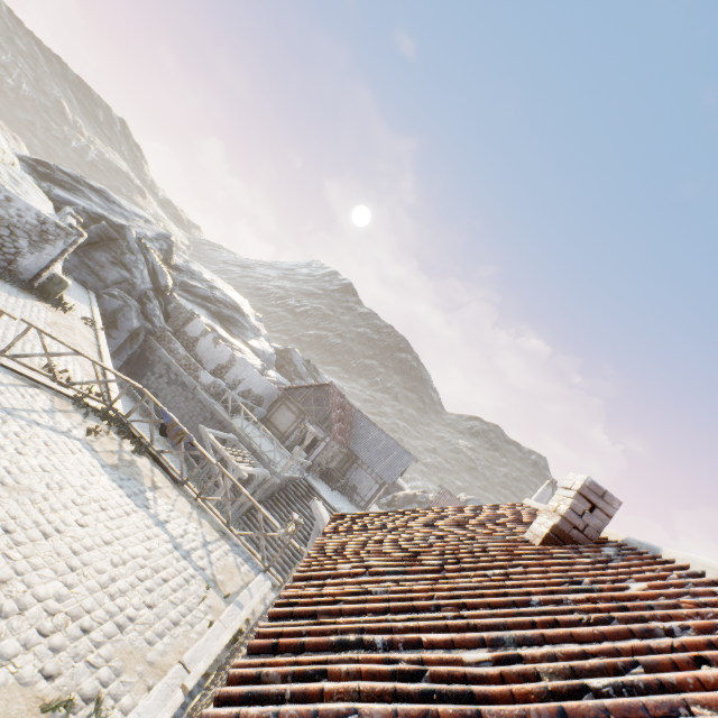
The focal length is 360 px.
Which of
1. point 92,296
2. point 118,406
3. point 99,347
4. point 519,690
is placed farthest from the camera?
point 92,296

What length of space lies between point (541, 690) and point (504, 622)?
2.67ft

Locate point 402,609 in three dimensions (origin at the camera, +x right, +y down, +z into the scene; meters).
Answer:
(0.39, 2.25, 3.22)

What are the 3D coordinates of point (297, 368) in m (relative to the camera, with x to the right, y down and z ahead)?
(-7.92, 1.24, 46.50)

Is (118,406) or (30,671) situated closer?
(30,671)

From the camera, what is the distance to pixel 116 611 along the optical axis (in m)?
5.81

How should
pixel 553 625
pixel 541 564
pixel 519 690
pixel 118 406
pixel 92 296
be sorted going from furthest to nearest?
pixel 92 296
pixel 118 406
pixel 541 564
pixel 553 625
pixel 519 690

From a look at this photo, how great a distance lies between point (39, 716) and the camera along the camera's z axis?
406 cm

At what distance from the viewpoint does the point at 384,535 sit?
5.99m

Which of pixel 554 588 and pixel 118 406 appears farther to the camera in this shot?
pixel 118 406

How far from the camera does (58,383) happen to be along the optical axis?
10086mm

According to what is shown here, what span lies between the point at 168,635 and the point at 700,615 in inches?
290

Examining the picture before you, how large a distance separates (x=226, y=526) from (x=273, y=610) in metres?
8.15

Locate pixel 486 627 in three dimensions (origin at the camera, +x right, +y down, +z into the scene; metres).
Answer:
(1.00, 2.12, 2.83)

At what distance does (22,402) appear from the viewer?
28.0 ft

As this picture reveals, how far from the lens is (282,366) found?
46.2m

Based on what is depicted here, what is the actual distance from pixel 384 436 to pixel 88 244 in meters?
26.2

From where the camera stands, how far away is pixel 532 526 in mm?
5227

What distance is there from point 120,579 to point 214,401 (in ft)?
56.0

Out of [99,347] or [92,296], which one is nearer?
[99,347]

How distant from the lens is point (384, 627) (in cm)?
289

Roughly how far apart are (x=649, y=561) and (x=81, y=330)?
19540mm

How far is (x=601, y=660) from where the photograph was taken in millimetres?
2283
